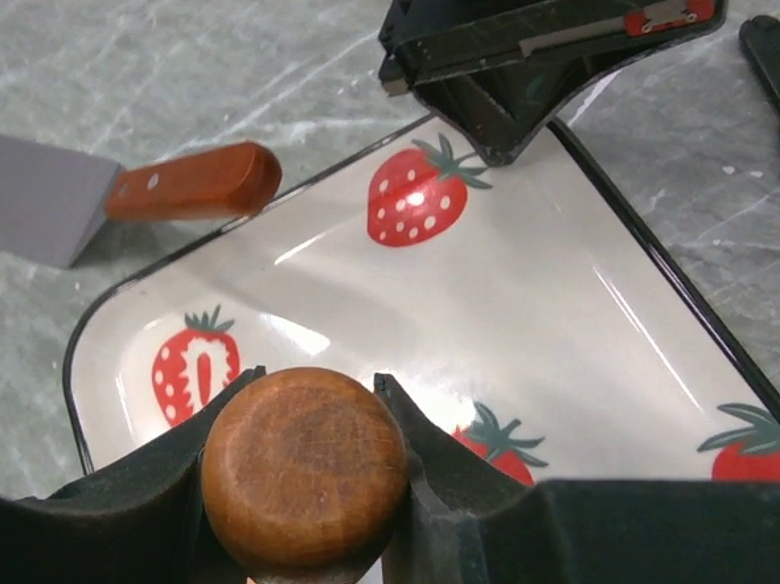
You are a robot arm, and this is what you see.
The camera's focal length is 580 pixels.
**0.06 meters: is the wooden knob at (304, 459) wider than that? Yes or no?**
No

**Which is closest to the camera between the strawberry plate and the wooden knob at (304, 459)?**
wooden knob

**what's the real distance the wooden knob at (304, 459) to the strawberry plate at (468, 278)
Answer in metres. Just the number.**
0.191

